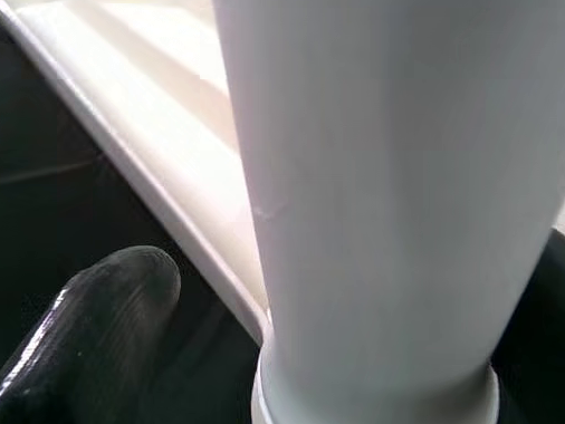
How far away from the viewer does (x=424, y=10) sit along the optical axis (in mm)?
42

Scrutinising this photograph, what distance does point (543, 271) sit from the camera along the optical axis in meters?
0.067

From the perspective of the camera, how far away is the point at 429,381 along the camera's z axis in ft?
0.213

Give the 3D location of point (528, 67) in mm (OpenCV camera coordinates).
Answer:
(25, -15, 46)

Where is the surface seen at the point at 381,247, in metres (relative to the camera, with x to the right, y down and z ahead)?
(0.012, 0.004, 0.054)

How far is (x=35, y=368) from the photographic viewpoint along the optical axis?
5.8cm

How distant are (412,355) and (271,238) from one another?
0.081 feet

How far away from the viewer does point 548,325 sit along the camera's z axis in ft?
0.216

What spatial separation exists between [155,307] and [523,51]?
6.6cm

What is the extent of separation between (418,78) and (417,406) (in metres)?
0.048

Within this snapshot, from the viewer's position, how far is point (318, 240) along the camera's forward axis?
5.7 centimetres

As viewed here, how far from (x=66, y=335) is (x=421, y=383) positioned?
0.050 meters

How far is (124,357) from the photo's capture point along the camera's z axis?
67 mm

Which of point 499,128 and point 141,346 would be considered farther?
point 141,346

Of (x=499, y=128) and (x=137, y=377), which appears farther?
(x=137, y=377)

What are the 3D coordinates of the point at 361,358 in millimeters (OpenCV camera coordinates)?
(11, 20, 63)

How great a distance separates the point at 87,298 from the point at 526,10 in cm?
6.7

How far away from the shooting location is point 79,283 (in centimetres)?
7.3

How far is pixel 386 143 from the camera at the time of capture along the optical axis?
0.050 metres

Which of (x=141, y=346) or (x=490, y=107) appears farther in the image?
(x=141, y=346)

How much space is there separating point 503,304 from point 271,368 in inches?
1.66
